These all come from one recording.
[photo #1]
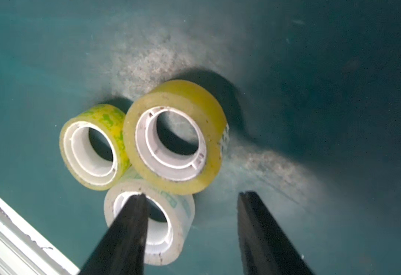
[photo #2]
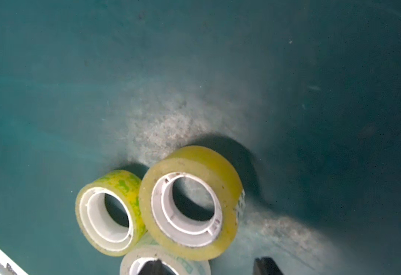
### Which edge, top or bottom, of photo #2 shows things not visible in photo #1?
Top.

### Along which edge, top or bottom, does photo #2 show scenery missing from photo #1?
Top.

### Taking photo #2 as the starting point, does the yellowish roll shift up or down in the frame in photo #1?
Up.

